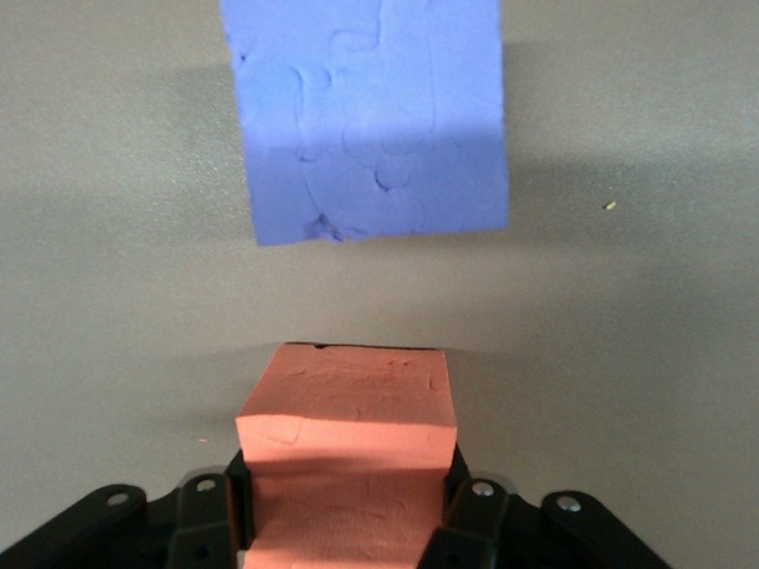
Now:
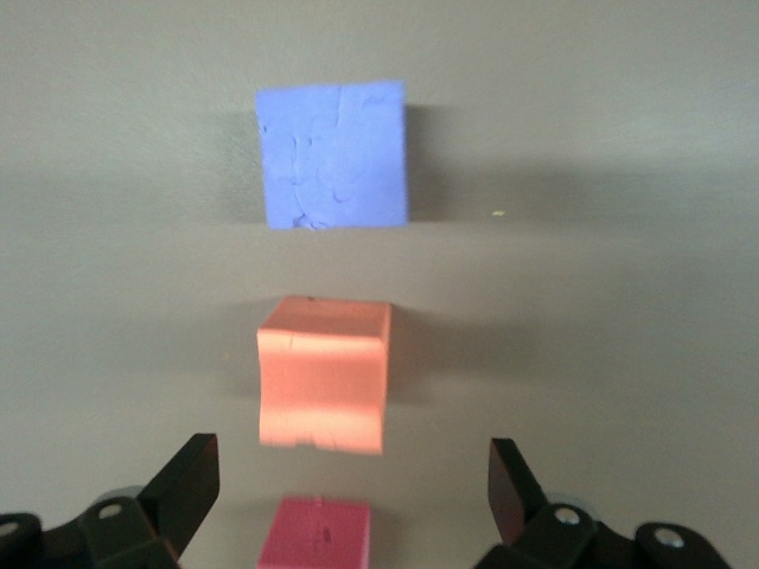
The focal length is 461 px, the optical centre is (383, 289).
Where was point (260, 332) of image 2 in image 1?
[245, 420]
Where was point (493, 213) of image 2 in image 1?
[601, 209]
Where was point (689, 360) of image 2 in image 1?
out of view
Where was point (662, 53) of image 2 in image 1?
out of view
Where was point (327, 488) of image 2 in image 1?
out of view
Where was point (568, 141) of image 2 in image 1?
[717, 92]
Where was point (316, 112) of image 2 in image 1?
[338, 20]
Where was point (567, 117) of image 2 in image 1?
[717, 54]
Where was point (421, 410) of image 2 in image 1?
hidden
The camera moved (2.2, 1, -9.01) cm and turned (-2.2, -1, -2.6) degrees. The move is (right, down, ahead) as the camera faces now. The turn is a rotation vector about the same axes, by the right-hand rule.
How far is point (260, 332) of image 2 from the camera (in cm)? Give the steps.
Same point in image 1: (245, 420)
Lens distortion: small
With the camera's turn undone = (245, 420) rotated by (2.2, 1, 2.6) degrees = (250, 394)
Shift in y = 394 - 332 = 62 px
Pixels from centre = 394 - 289 = 105 px
Depth = (focal length · move down - pixels from centre · move ahead) / shift = (461 · 1 - 105 · (-9.01)) / 62 = (461 - (-946.05)) / 62 = 1407.05 / 62 = 22.7 cm
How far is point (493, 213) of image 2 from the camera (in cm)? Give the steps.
Same point in image 1: (601, 209)
Lens distortion: small
With the camera's turn undone = (601, 209) rotated by (2.2, 1, 2.6) degrees = (616, 200)
Shift in x = 616 - 493 = 123 px
Pixels from centre = 616 - 383 = 233 px
Depth = (focal length · move right - pixels from centre · move ahead) / shift = (461 · 2.2 - 233 · (-9.01)) / 123 = (1014.2 - (-2099.33)) / 123 = 3113.53 / 123 = 25.3 cm
